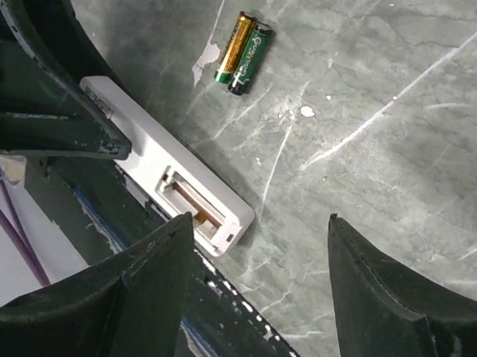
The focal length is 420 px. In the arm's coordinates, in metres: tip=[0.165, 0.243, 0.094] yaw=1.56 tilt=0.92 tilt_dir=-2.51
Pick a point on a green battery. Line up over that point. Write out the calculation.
Green battery: at (262, 33)
Spot straight below the gripper: (364, 185)
Gap right in the picture: about -0.059 m
Gap up in the picture: about 0.079 m
Picture right, in the arm's axes = (cos(yaw), sin(yaw)) = (cos(1.56), sin(1.56)) = (0.011, 1.000)
Picture up, in the arm's axes = (-sin(yaw), cos(yaw)) = (-1.000, 0.011)
Move = gap right * picture right + gap up * picture up = -0.059 * (0.011, 1.000) + 0.079 * (-1.000, 0.011) = (-0.080, -0.058) m
Goal = tip + move = (0.165, 0.243) + (-0.080, -0.058) = (0.085, 0.185) m
Length of the move = sqrt((-0.080)^2 + (-0.058)^2) = 0.099 m
Lined up before moving (within 0.02 m)? 0.099 >= 0.02, so no
